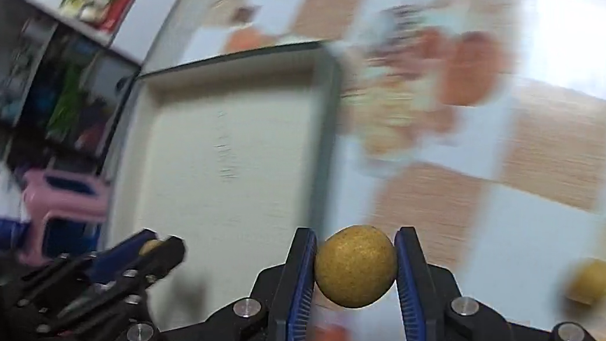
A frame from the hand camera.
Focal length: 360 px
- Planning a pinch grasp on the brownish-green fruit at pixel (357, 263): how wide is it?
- 2.6 cm
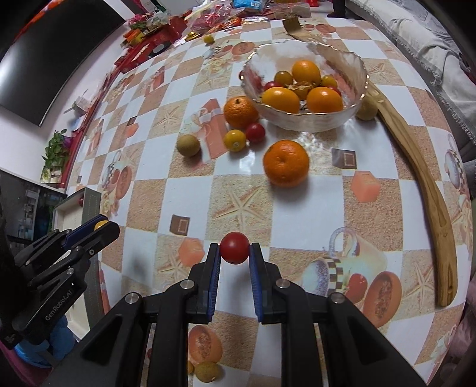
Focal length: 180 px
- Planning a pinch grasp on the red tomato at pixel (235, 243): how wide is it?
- 1.9 cm
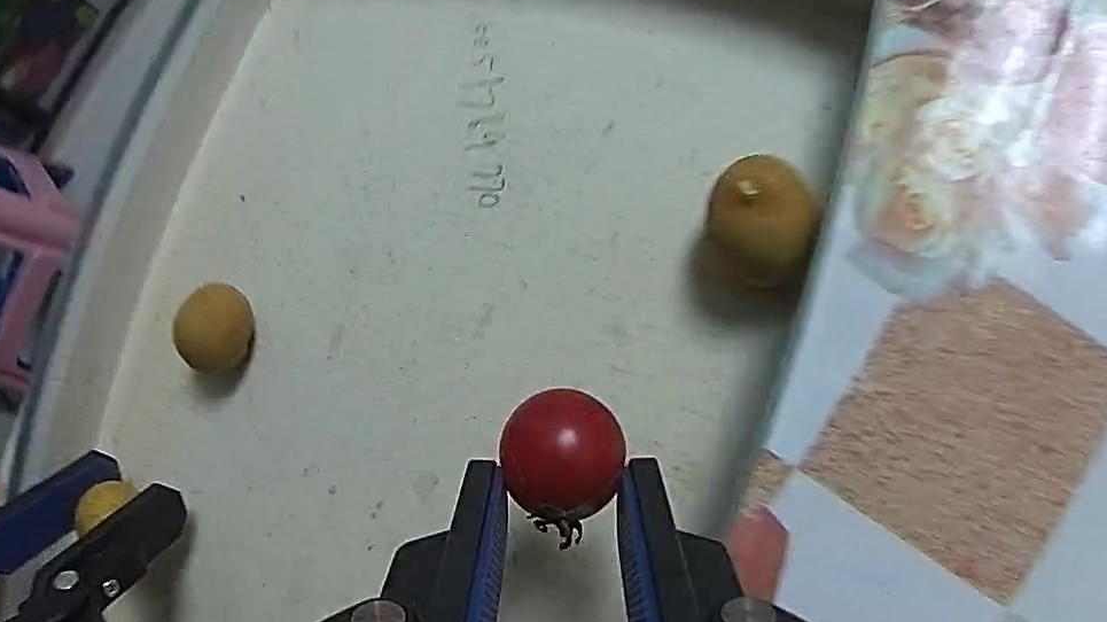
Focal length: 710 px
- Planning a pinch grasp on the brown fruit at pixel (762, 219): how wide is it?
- 2.6 cm
